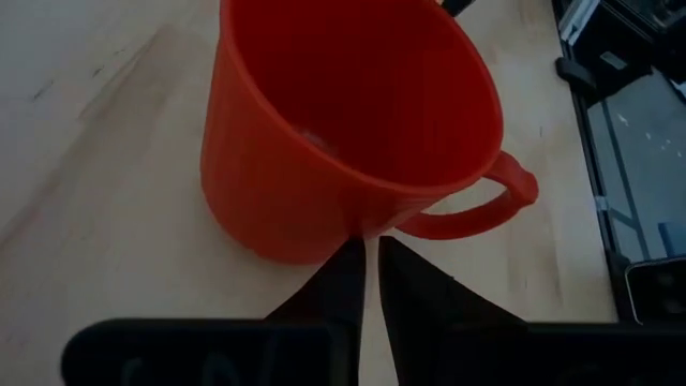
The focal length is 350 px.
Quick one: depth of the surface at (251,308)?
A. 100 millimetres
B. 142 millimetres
B. 142 millimetres
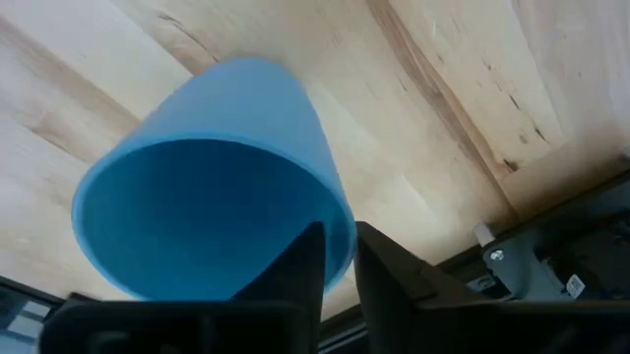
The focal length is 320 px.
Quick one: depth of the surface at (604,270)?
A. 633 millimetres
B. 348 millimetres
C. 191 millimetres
C. 191 millimetres
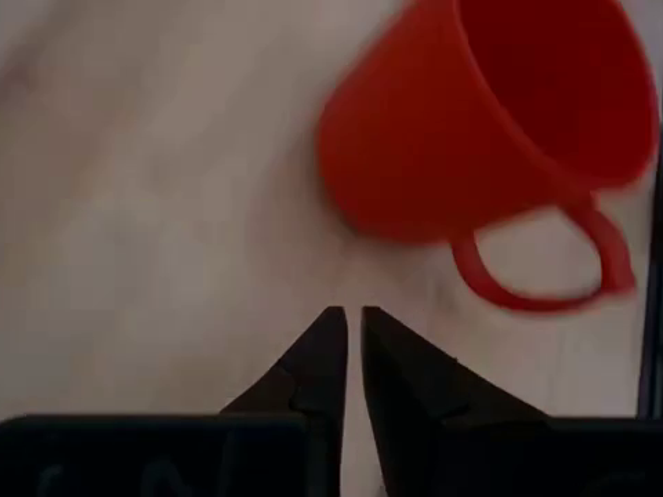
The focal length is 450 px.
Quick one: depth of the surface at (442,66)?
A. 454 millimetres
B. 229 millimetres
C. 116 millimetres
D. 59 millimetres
C. 116 millimetres
